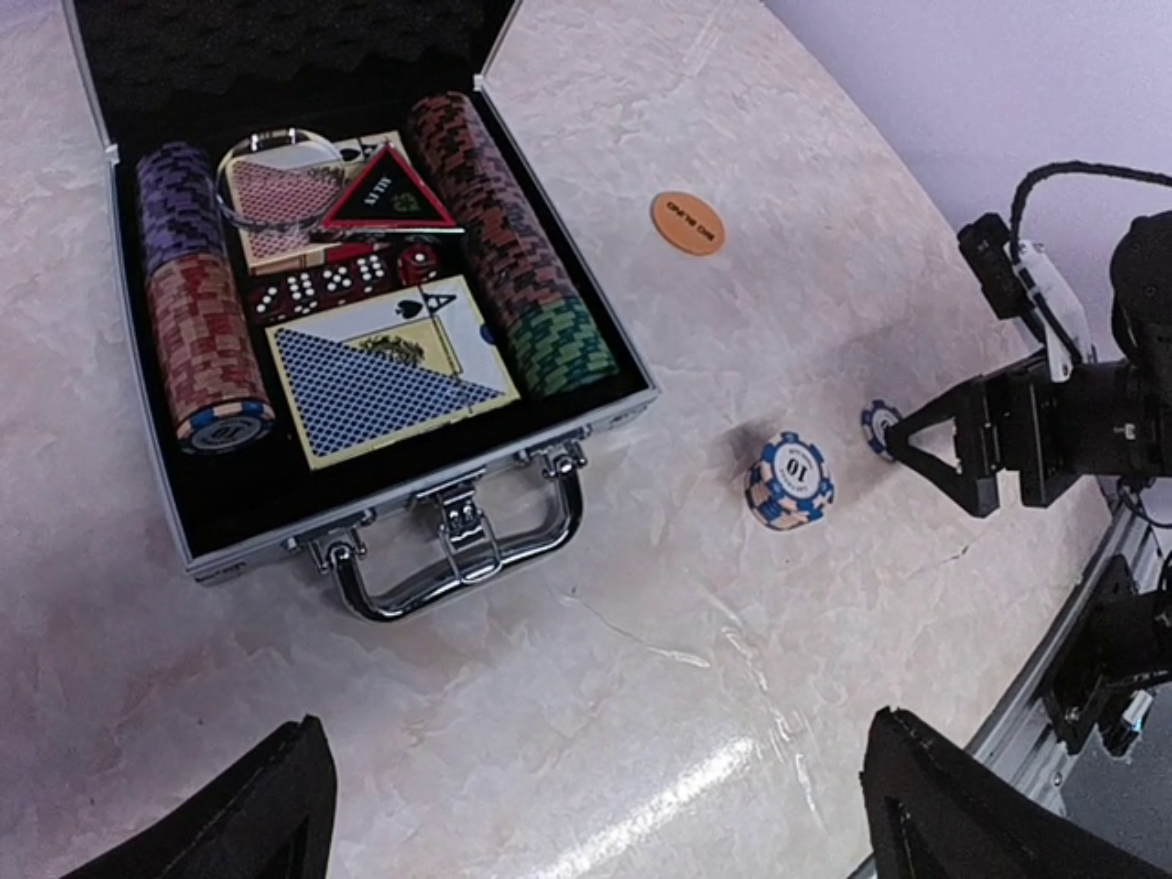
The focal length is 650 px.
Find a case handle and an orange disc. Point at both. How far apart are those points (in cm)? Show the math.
Case handle: pixel (478, 553), depth ≈ 24.4 cm
Orange disc: pixel (685, 220), depth ≈ 37.5 cm
Gap across the image ≈ 20.4 cm
Depth gap = 37.5 - 24.4 = 13.1 cm
Total distance = √(gap across the image² + depth gap²) = √(20.4² + 13.1²) = 24.2 cm
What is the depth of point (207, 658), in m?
0.205
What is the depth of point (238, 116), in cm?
25.3
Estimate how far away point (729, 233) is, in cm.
38.9
